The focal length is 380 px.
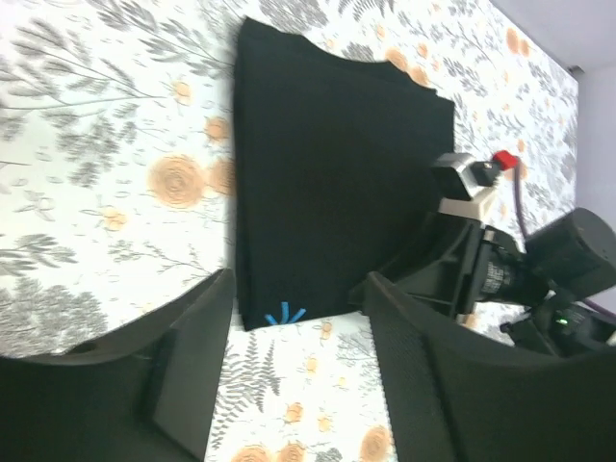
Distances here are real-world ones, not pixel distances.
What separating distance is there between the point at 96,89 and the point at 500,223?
1.724 ft

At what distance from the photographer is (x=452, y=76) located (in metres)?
0.48

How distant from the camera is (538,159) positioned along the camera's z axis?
61.9 centimetres

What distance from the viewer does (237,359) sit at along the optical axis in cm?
30.3

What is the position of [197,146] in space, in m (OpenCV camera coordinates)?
(-0.079, -0.067, 0.289)

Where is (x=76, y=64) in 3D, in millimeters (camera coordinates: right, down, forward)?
(-147, -112, 244)

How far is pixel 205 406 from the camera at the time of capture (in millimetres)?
111

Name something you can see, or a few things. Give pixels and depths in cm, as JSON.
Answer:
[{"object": "black shirt", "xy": [298, 288], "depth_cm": 32.2}]

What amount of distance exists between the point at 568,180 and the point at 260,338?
0.67 m

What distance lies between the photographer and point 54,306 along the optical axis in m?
0.23

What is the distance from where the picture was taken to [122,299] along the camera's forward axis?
0.26 m

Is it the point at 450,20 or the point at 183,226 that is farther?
the point at 450,20

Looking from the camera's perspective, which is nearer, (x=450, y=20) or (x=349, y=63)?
(x=349, y=63)

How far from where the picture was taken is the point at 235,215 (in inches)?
11.98

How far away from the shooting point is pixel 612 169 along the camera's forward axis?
684 mm

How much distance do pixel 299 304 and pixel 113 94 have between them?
0.701ft

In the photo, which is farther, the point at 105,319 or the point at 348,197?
the point at 348,197

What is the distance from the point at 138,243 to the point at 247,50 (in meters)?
0.17
